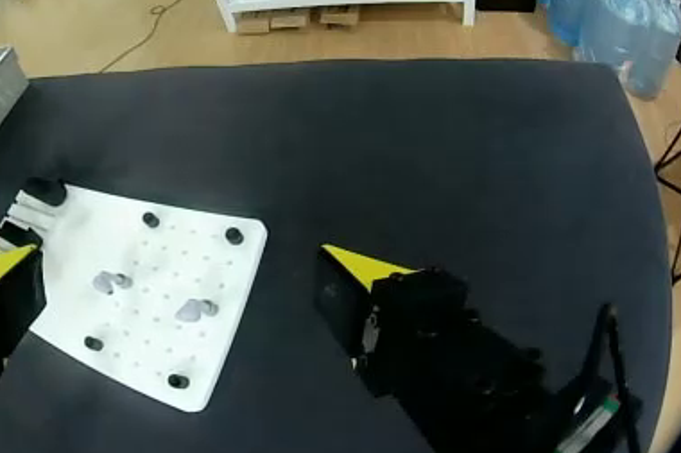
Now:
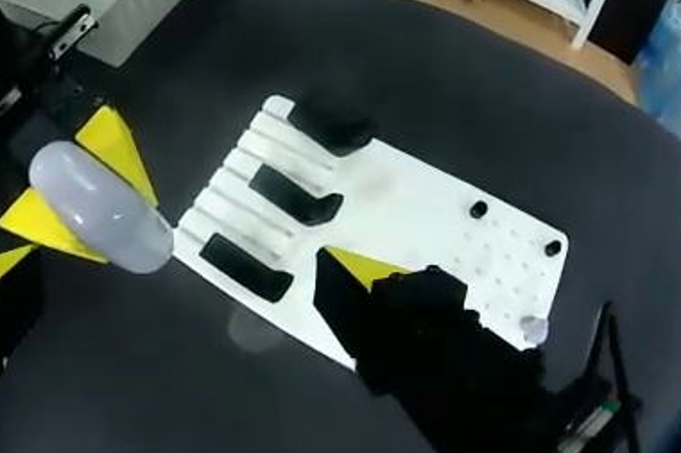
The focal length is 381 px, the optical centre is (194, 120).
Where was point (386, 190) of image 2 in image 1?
[84, 223]
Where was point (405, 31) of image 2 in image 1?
[128, 100]
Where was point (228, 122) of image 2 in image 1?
[9, 203]
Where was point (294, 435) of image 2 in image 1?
[39, 405]
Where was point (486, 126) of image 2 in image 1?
[176, 152]
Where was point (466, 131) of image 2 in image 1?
[157, 163]
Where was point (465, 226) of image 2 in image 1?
[140, 236]
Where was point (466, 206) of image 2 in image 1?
[143, 221]
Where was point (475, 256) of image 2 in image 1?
[149, 258]
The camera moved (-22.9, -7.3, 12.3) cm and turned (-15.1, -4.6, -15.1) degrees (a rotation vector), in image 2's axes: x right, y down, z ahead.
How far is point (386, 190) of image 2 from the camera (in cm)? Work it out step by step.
In image 1: (84, 223)
Lens distortion: too large to triangulate
Estimated depth ≈ 24.9 cm
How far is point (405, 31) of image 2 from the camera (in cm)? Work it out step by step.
In image 1: (128, 100)
Lens distortion: too large to triangulate
Estimated depth ≈ 32.6 cm
